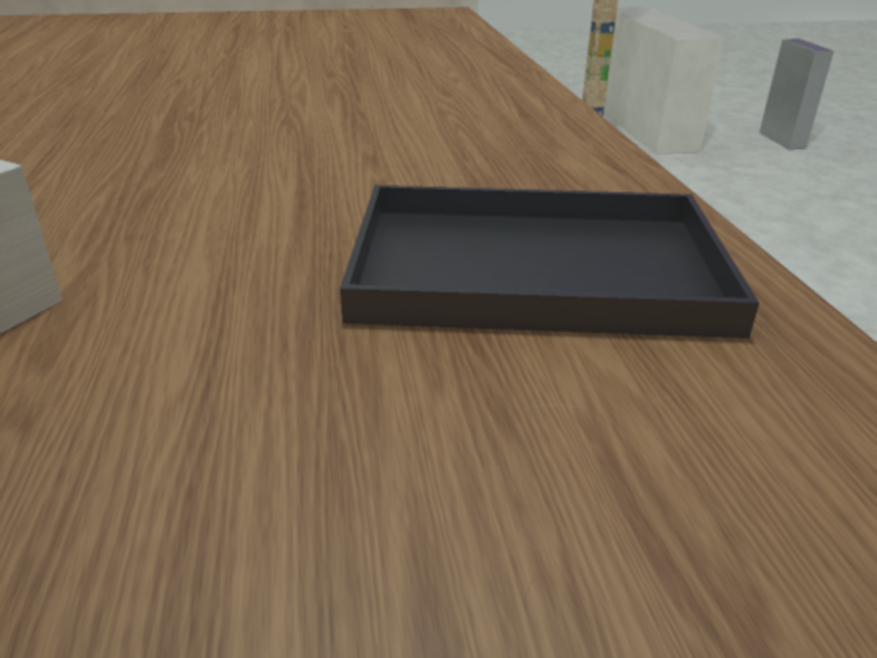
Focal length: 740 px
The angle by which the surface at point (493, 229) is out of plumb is 90 deg.
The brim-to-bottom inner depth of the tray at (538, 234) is 1.3 cm.
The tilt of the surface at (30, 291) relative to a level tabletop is 90 deg.
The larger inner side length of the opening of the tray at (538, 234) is 14.9 cm.
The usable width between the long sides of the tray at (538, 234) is 9.8 cm.
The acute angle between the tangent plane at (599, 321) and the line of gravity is 0 deg.
